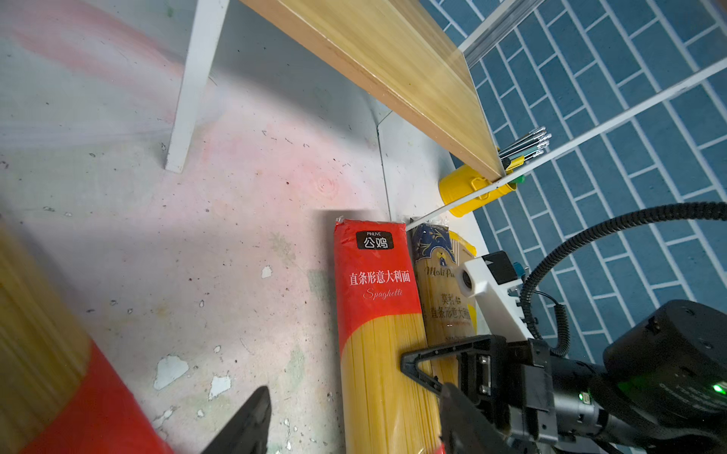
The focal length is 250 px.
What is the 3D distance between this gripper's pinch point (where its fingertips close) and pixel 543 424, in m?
0.151

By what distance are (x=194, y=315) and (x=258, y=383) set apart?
74 mm

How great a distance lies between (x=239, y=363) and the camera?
0.213 meters

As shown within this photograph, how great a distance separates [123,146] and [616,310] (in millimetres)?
800

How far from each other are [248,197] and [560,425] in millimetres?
319

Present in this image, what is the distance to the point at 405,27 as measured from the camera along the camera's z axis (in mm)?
240

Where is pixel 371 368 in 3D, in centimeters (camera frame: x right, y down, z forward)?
(1.5, 9.4, 21.4)

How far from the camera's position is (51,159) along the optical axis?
0.182 meters

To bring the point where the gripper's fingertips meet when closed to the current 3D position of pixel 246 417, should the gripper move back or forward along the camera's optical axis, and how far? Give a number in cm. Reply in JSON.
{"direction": "back", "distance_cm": 1.8}

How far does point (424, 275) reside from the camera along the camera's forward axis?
1.246 feet

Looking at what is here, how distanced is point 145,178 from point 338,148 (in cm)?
24.1

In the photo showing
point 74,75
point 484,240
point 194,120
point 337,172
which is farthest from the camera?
point 484,240

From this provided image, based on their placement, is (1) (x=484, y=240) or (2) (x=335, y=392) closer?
(2) (x=335, y=392)

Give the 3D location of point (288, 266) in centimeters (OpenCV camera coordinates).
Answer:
(-6.9, 1.8, 26.8)

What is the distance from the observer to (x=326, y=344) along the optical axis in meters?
0.267

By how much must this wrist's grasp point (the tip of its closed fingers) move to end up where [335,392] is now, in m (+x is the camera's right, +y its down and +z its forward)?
(-0.018, 0.084, 0.161)

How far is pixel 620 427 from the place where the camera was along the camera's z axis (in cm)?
17.7

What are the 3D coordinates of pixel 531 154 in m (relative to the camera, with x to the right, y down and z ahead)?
(0.345, -0.171, 0.497)

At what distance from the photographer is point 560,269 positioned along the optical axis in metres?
0.569

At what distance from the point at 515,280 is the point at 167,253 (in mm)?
304

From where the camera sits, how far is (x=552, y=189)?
0.568 metres

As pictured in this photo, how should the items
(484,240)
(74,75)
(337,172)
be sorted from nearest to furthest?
(74,75) → (337,172) → (484,240)

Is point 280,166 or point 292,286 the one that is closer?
point 292,286

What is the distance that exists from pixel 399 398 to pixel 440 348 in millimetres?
51

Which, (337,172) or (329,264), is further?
(337,172)

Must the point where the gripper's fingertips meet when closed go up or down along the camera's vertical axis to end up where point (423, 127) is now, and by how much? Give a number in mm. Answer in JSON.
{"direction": "up", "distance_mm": 143}

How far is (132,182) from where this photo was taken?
20.7 cm
